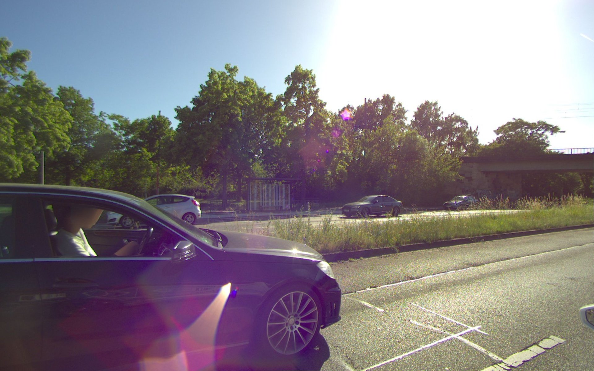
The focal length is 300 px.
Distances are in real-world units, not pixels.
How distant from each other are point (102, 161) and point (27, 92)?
27078mm

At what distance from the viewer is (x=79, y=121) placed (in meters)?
45.0

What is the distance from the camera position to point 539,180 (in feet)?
180

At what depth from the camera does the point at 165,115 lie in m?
47.8

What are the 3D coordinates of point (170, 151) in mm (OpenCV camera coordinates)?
(-9834, -2668, 23176)

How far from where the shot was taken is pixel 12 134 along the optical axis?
1858cm

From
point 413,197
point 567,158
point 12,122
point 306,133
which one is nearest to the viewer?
point 12,122

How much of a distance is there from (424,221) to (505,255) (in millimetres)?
2514

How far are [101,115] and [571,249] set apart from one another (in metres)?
51.2

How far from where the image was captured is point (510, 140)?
55733mm

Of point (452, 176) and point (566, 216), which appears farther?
point (452, 176)

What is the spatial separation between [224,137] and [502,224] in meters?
20.1

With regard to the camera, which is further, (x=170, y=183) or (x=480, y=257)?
(x=170, y=183)

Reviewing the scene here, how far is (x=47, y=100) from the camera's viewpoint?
19.9 metres

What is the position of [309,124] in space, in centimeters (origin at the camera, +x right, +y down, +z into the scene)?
(102, -578, 2911)

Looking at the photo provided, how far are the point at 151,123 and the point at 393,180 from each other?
1411 inches

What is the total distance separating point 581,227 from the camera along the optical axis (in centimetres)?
1236

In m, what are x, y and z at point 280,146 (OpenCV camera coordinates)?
(-1.75, -3.75, 28.52)

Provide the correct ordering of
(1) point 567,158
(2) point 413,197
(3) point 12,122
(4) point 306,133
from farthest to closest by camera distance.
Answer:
(1) point 567,158
(2) point 413,197
(4) point 306,133
(3) point 12,122

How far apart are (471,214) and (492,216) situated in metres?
1.32

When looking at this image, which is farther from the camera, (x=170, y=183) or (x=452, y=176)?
(x=170, y=183)

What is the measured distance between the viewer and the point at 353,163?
117ft

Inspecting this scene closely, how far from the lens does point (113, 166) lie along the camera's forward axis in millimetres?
43828
